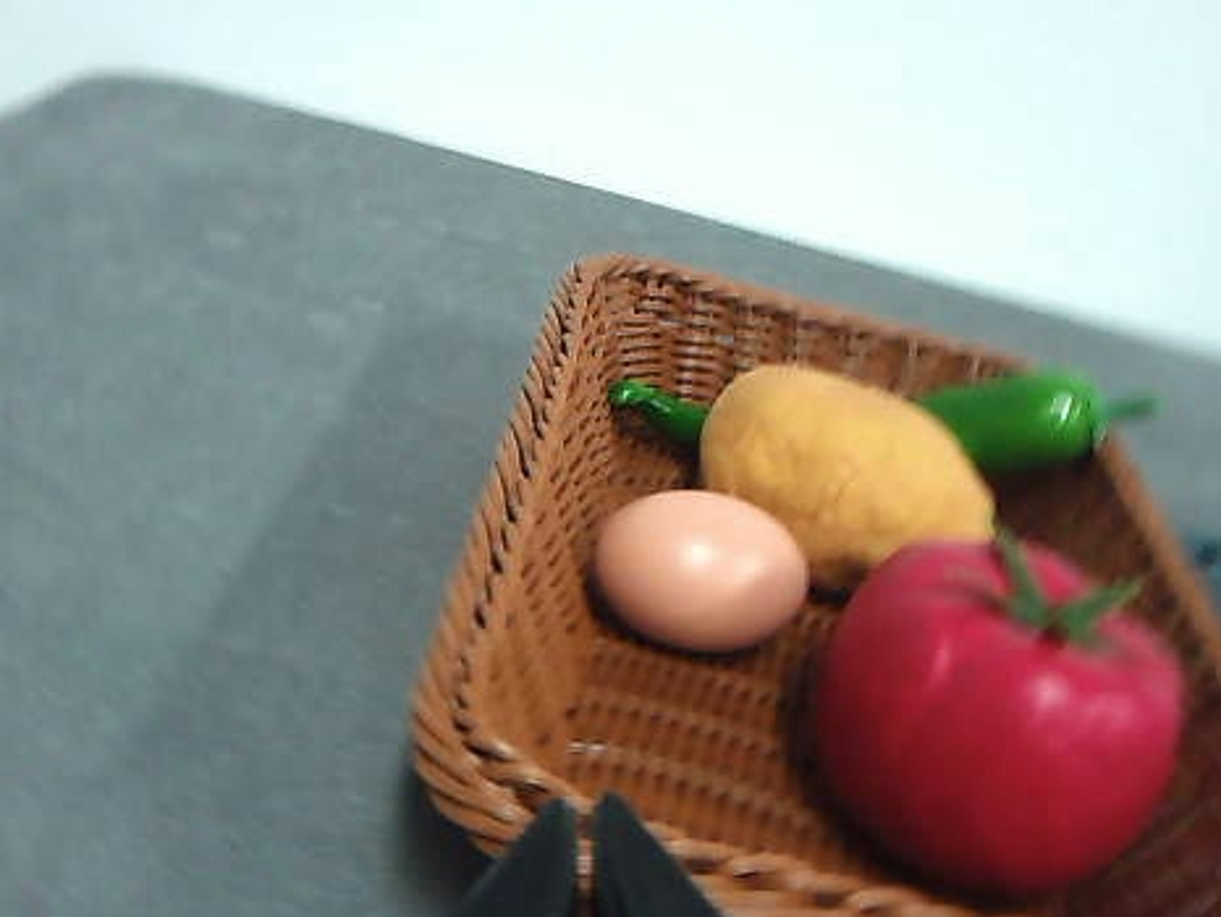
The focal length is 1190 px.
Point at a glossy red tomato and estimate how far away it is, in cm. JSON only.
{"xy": [999, 742], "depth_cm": 24.4}
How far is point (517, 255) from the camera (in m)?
0.580
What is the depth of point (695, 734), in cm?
30.9
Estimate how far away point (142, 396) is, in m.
0.387
